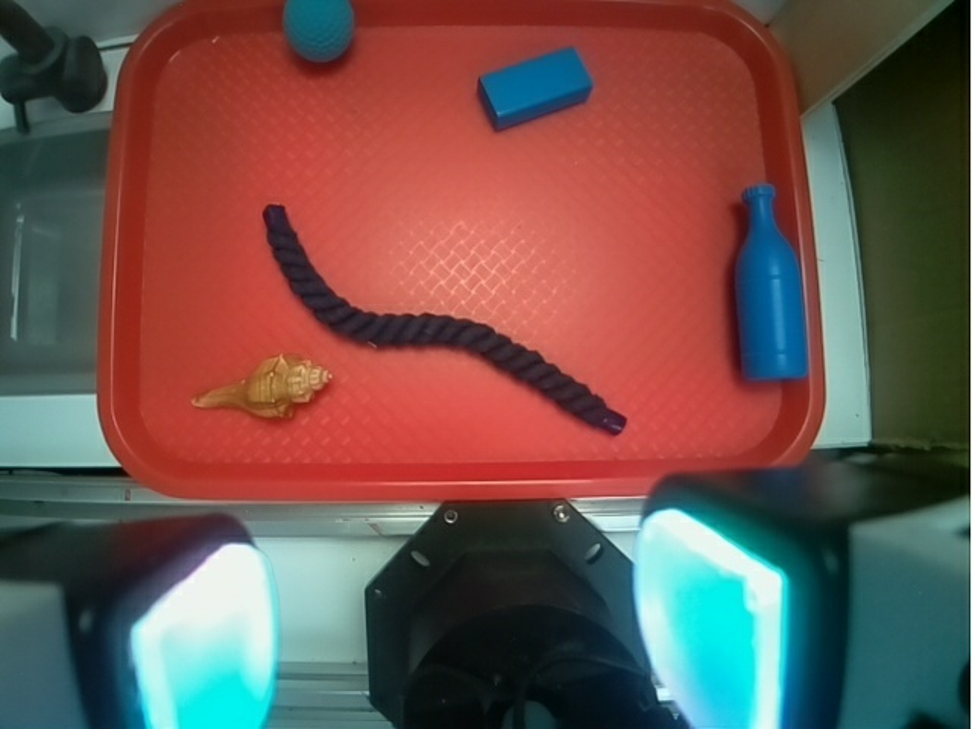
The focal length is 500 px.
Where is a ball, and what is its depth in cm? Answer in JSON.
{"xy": [318, 26], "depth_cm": 27.7}
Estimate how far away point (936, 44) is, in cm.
23.0
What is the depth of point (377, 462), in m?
0.291
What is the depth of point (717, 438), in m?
0.297
